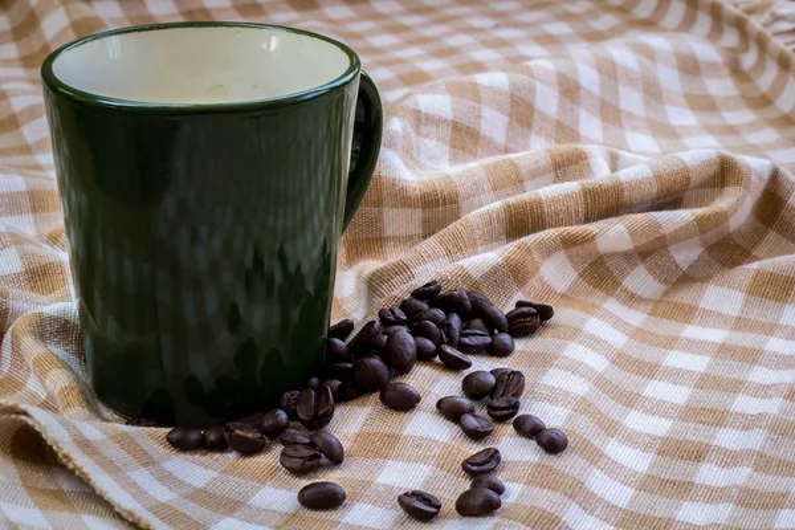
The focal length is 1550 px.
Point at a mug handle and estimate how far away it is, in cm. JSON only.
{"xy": [363, 146], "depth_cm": 44.6}
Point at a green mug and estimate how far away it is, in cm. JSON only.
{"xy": [208, 206], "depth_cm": 38.7}
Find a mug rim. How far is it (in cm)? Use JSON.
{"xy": [195, 106], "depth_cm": 37.0}
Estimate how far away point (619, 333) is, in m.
0.48
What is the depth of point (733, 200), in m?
0.55
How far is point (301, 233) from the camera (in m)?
0.41
